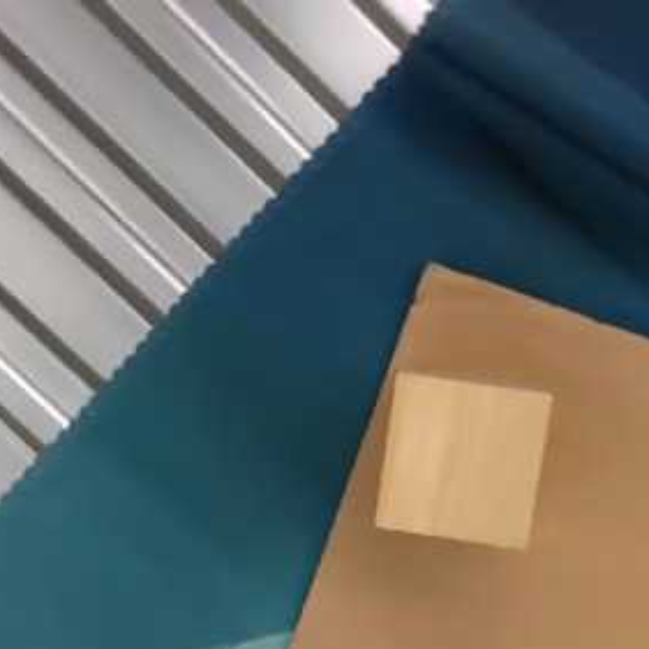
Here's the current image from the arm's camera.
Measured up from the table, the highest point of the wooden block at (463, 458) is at 0.066 m.
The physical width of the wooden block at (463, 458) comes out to 0.059 m.
